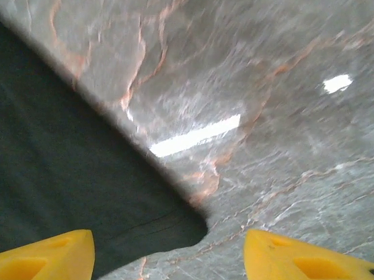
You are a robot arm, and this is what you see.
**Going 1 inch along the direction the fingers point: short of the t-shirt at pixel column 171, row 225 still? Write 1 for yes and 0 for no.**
1

